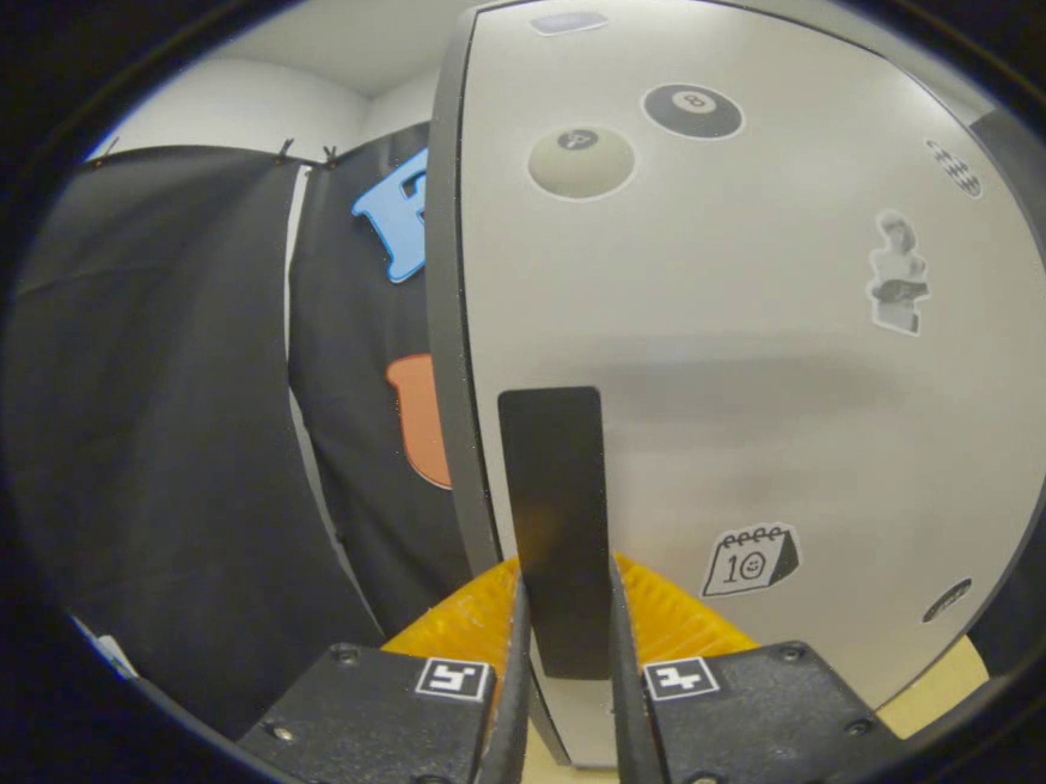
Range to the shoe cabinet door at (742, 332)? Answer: The shoe cabinet door at (742, 332) sits about 13.1 cm away.
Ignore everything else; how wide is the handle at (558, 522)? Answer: Approximately 3.0 cm.
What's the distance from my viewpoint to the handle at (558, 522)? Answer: 12.0 cm, roughly.
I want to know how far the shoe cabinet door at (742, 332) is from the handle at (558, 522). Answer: It's about 10.1 cm.
